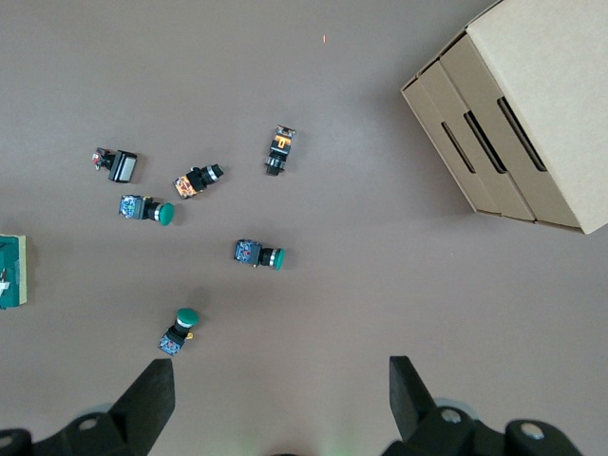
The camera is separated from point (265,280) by 64 centimeters.
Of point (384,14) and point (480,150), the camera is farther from point (384,14).
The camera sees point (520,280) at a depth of 64 centimeters.
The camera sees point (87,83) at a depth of 59 centimeters.
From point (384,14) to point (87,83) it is 49 centimeters.
